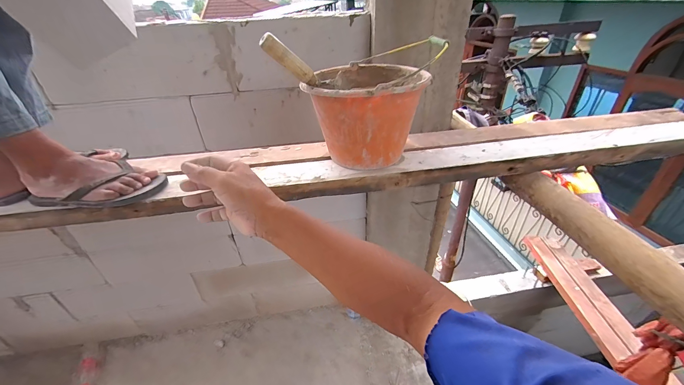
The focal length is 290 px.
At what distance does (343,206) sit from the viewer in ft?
4.183

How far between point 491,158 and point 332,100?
425mm

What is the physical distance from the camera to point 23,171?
589 millimetres

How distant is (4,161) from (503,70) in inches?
83.63

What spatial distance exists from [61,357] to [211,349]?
0.767m

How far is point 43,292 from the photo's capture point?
1279mm

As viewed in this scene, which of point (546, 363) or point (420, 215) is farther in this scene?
point (420, 215)

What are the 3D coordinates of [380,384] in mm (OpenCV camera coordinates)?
(173, 856, 1291)

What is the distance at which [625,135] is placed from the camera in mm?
803

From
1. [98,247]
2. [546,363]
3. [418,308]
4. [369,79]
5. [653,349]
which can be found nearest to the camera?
[546,363]

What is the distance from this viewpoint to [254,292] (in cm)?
150.6

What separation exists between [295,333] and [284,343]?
0.070 m

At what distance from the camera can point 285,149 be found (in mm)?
804

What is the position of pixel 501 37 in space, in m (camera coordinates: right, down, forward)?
(0.944, -0.911, 1.705)

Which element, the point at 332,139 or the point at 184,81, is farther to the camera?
the point at 184,81

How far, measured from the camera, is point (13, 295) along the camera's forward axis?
1.253 m

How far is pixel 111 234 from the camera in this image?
124.1 centimetres

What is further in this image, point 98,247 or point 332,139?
point 98,247

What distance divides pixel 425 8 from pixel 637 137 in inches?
27.50

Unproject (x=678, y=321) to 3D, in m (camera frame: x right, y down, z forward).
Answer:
(0.531, 0.204, 0.456)

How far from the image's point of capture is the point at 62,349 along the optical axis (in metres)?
1.497

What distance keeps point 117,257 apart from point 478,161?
1.511 meters

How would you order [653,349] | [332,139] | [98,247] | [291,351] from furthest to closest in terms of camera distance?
[291,351]
[98,247]
[653,349]
[332,139]
